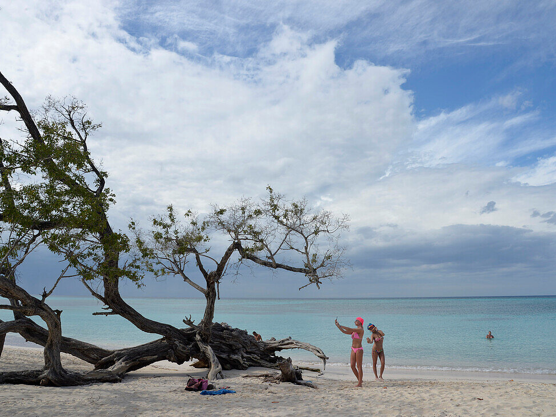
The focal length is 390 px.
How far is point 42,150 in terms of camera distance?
7560mm

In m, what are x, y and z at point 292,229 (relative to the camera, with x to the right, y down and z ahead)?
(0.46, 0.69, 12.79)

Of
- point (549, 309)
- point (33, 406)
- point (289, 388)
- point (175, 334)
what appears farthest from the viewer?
point (549, 309)

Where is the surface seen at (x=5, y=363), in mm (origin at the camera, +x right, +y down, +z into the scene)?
(-9102, 5173, 12827)

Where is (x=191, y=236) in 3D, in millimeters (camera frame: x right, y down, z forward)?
(-2872, 930, 12863)

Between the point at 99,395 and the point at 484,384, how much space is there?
970 cm

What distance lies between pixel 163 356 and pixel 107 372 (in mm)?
1968

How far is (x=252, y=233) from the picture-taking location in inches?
508

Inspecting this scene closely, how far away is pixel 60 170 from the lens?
25.6 ft

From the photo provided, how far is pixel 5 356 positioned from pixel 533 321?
150 feet

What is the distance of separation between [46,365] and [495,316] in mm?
54058

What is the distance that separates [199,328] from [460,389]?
24.5 feet

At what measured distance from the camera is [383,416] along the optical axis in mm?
7019

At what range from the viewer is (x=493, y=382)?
39.7 ft

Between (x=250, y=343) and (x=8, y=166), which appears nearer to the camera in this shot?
(x=8, y=166)

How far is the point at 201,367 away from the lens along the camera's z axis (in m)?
13.5

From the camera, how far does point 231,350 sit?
41.9 ft

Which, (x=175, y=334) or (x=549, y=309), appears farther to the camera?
(x=549, y=309)

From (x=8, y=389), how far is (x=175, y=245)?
5848mm

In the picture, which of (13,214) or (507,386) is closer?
(13,214)

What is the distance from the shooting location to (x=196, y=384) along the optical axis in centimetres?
923

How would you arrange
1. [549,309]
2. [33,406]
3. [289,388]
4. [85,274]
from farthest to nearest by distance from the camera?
[549,309]
[289,388]
[85,274]
[33,406]

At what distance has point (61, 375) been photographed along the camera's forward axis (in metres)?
8.95
